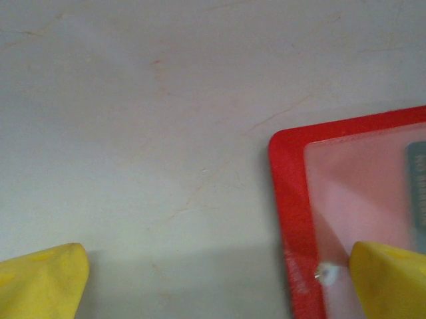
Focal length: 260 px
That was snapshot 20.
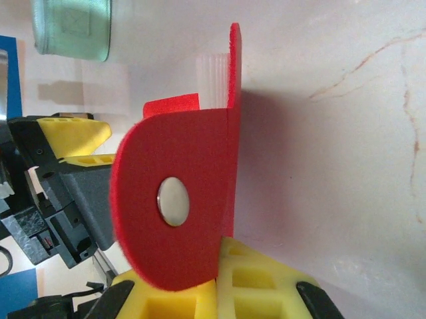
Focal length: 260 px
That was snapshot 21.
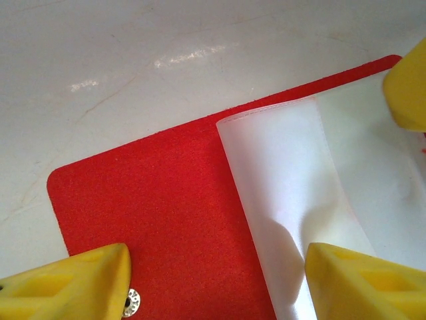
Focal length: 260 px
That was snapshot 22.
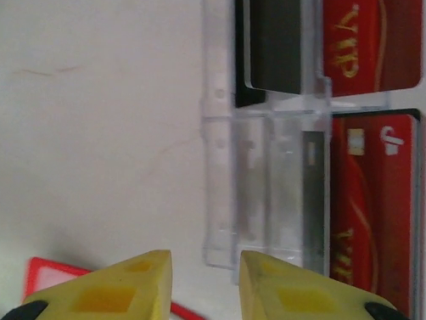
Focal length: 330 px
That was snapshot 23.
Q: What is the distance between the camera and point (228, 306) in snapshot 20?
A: 10.0 cm
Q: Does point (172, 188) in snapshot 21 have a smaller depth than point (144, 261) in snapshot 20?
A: yes
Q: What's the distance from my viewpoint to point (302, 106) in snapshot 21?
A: 11.5 cm
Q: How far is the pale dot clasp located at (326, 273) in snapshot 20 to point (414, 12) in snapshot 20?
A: 10.4 cm
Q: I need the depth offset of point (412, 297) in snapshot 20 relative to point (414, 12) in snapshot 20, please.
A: -3.3 cm
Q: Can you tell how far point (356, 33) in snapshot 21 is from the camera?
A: 9.4 cm
